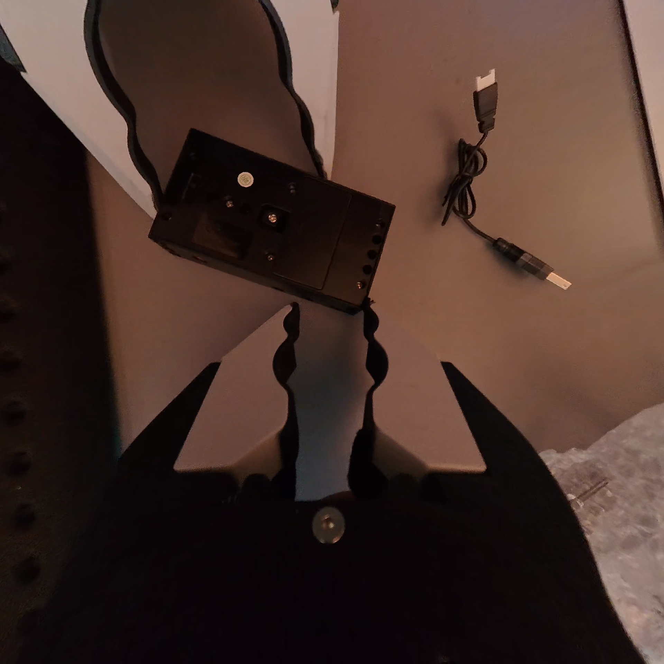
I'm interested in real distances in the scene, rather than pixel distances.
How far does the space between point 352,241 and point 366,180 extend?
5.5 centimetres

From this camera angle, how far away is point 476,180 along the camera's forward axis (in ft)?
0.569

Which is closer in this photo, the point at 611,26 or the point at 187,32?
the point at 187,32

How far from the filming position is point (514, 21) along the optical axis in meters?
0.183

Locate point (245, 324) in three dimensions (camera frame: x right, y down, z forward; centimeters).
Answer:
(-4.7, -0.4, 15.2)

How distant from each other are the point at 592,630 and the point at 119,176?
0.184 meters

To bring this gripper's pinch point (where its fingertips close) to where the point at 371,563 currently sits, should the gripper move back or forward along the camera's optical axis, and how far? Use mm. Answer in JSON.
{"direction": "back", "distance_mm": 108}

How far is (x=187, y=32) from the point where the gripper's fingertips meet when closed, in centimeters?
17.6

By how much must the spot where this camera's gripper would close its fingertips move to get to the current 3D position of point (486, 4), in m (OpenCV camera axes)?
(0.100, -0.198, 0.029)

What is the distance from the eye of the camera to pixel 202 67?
15.8 cm

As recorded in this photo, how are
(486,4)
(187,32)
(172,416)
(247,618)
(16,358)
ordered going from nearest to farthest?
(247,618)
(172,416)
(16,358)
(187,32)
(486,4)

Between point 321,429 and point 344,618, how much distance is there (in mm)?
115

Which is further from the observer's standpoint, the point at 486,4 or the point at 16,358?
the point at 486,4

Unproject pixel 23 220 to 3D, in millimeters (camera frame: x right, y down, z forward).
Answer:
(-138, -50, 125)

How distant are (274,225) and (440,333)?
0.361 feet

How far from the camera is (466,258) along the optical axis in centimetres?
16.9

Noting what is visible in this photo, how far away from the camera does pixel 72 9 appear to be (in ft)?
0.257

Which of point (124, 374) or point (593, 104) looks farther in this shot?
point (593, 104)

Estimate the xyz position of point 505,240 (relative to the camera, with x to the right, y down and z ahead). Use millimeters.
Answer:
(108, -57, 173)

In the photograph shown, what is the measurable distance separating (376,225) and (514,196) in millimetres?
104

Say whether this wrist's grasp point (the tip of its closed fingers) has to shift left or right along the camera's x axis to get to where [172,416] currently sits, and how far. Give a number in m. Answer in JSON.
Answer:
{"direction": "left", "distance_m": 0.043}

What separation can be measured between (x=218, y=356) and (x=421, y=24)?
9.43 inches

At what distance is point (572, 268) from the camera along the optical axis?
177 millimetres

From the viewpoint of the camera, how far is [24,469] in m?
0.118

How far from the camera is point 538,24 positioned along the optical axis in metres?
0.185

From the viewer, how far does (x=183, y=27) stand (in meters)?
0.158

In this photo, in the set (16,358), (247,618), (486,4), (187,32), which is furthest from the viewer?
(486,4)
